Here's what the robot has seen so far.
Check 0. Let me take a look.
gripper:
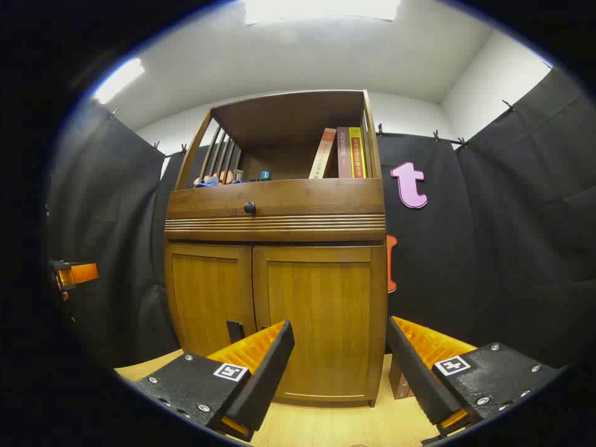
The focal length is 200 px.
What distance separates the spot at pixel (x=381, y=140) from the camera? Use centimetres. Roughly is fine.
Close to 103 cm.
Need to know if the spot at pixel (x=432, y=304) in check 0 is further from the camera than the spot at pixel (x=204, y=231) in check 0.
Yes.
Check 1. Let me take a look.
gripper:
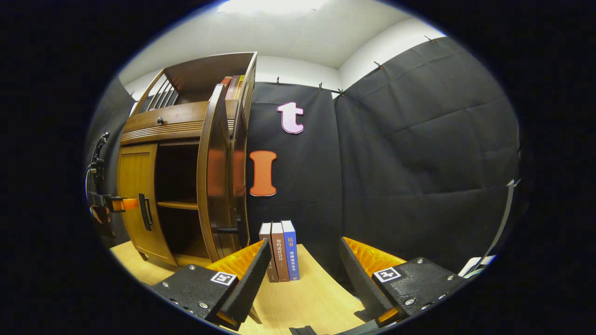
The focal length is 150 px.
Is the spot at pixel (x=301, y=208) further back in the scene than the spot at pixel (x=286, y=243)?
Yes.
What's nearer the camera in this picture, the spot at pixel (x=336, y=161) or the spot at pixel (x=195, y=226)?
The spot at pixel (x=195, y=226) sits closer.
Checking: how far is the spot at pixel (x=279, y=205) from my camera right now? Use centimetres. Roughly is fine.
96 cm from the camera.
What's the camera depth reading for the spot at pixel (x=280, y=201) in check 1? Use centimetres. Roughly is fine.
I'd estimate 96 cm.
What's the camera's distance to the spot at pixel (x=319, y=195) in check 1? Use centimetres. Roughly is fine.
About 102 cm from the camera.
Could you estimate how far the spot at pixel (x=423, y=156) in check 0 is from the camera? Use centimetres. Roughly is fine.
Looks like 95 cm.
